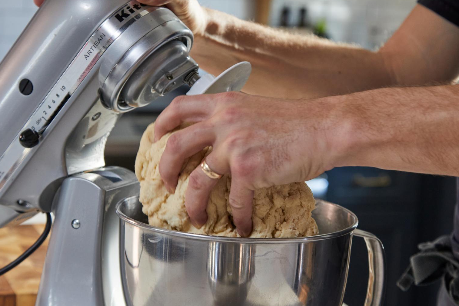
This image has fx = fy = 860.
**Question:** how long the ball of dough in real life
Measure in centimetres.
**Answer:** 18.6 centimetres

**Question:** What's the biggest dimension of the bowl rim? Measure in centimetres.
**Answer:** 20.7 centimetres

